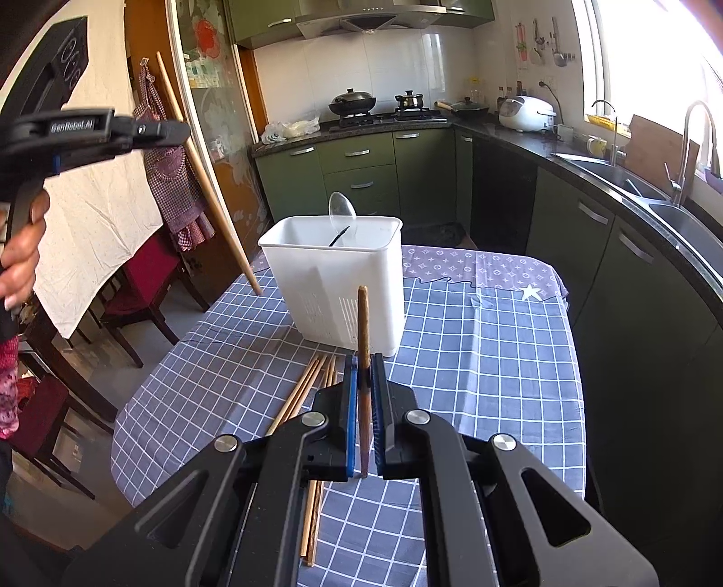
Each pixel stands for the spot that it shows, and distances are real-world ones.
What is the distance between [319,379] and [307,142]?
1.600 m

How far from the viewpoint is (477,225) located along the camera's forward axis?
1.518 metres

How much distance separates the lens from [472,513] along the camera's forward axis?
42mm

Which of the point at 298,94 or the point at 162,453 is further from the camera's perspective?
the point at 298,94

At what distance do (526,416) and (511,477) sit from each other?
25.2 centimetres

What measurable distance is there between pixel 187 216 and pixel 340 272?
122.5 cm

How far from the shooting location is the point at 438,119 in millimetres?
1446

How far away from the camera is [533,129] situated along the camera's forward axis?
1.074m

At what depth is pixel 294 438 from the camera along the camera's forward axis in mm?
72

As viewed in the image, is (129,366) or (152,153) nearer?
(152,153)

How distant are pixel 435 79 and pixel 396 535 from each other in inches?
97.25

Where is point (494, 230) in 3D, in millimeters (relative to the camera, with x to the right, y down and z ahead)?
(703, -354, 1298)

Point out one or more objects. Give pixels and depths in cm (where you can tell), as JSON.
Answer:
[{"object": "caddy", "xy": [335, 289], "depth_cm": 28.0}, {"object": "checked tablecloth", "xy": [475, 361], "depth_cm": 30.8}, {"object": "darker chopstick", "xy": [363, 325]}, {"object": "spoon", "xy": [342, 210], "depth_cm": 28.3}]

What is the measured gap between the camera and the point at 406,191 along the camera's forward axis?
1.748 meters

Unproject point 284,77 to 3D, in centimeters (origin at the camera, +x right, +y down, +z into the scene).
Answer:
(-56.9, -168.1, 157.0)

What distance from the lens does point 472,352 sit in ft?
1.035

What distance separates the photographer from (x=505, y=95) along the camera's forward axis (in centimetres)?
129.2

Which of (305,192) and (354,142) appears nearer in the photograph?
(354,142)
